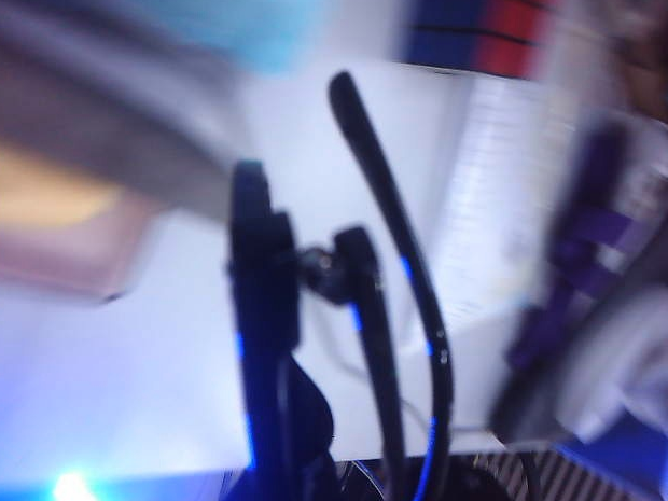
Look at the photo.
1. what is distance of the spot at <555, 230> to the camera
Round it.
49 cm.
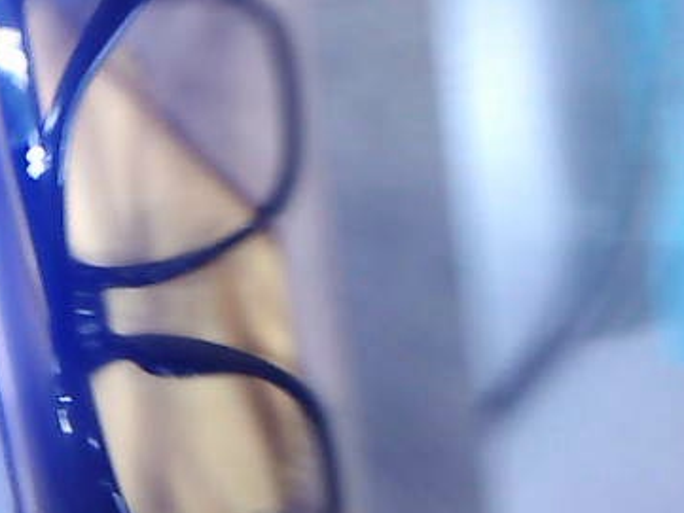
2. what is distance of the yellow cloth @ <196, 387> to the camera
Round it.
18 cm.
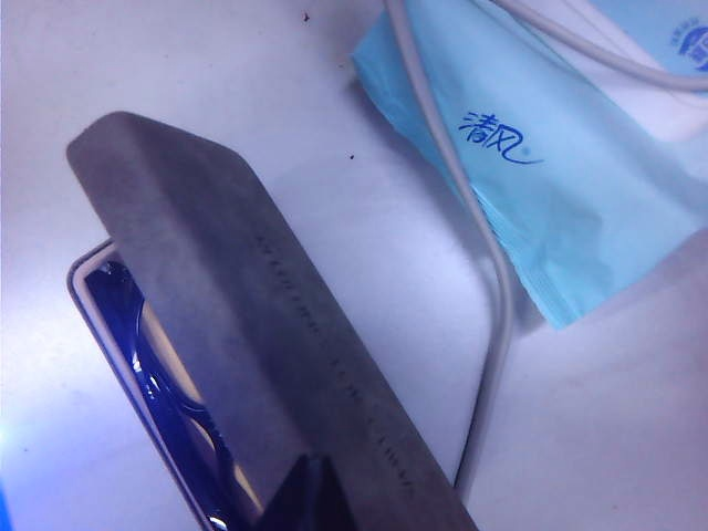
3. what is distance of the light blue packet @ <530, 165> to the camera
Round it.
15 cm.
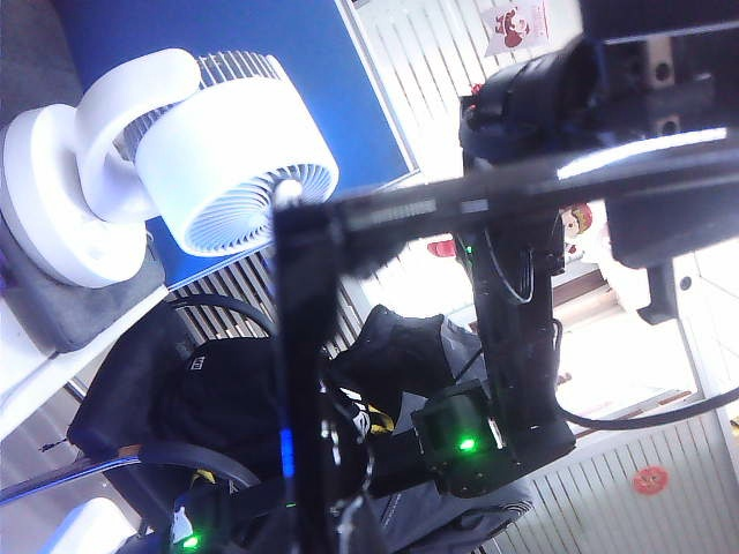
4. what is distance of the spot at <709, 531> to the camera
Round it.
235 cm.
